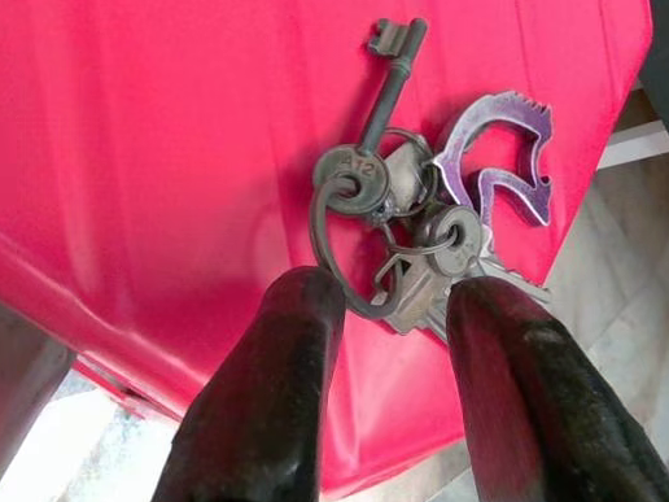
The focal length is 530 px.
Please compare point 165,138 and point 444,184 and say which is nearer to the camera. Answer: point 165,138
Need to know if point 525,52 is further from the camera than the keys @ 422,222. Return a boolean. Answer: true
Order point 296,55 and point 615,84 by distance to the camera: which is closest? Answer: point 296,55
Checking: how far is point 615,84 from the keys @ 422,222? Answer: 13.1 cm
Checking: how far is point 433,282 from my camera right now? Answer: 13.3 cm
